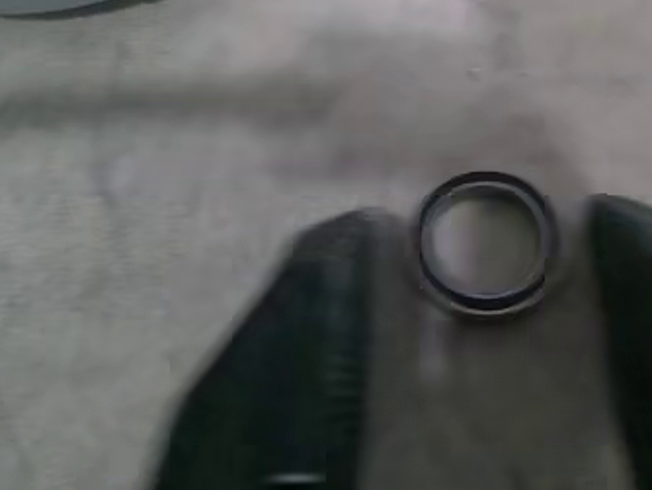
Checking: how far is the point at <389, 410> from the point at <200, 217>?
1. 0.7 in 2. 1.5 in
2. 1.5 in
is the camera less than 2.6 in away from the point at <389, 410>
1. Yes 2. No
2. No
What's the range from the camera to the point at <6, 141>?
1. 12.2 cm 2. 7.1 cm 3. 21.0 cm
1. 12.2 cm
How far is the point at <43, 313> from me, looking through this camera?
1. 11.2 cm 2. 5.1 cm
1. 11.2 cm
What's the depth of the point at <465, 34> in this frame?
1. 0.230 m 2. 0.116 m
2. 0.116 m
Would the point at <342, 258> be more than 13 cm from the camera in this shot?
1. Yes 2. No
2. No
